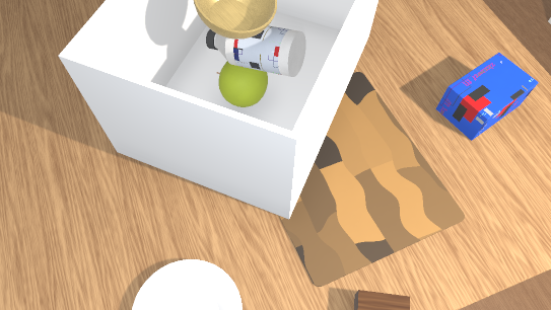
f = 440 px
The box at (485, 95) to the bottle at (264, 50), how far?
=> 0.354 m
Estimate the distance from the camera to the box at (485, 95).
=> 0.690 m
Between the spot at pixel (310, 36) and the bowl at (234, 0), which is nearer the lens?
=> the bowl at (234, 0)
Give me the range from the camera to the bottle at (264, 50).
=> 0.614 m
Which is further off, the spot at pixel (234, 285) or the spot at pixel (169, 63)?
=> the spot at pixel (169, 63)
Calculate the distance from the spot at pixel (17, 67) to the spot at pixel (417, 190).
=> 0.731 m
What depth does the camera see the spot at pixel (17, 67) at?
=> 0.795 m
how far between the bowl at (234, 0) and the spot at pixel (310, 36)
=> 0.226 m
